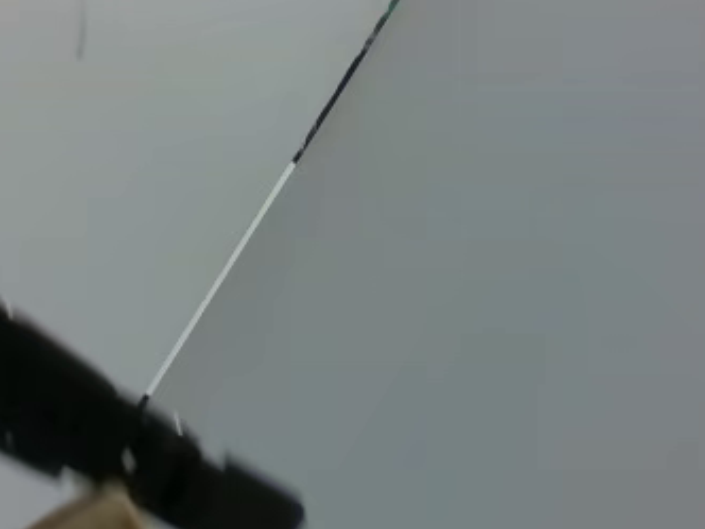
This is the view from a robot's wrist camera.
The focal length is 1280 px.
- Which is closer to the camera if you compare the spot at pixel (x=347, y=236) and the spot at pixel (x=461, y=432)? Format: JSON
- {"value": "spot at pixel (x=461, y=432)"}
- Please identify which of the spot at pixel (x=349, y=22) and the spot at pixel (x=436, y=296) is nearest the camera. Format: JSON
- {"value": "spot at pixel (x=436, y=296)"}
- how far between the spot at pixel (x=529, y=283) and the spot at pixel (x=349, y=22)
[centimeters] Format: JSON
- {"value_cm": 26.9}
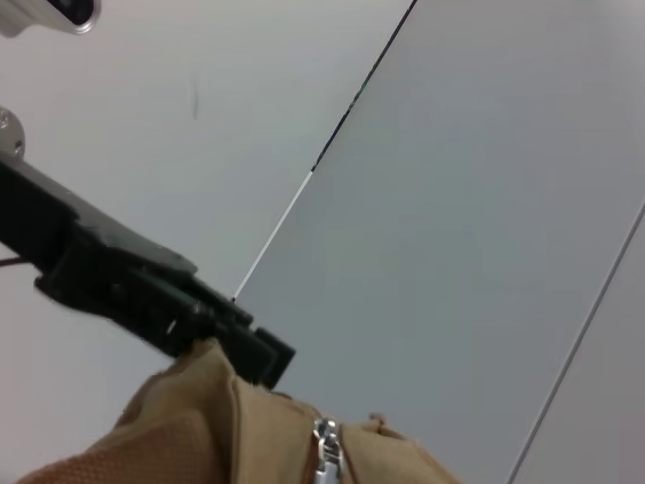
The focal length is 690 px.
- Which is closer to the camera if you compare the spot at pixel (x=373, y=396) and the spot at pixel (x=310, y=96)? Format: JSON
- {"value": "spot at pixel (x=373, y=396)"}
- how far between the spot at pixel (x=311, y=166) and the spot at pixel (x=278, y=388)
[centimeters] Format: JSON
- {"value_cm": 28.2}
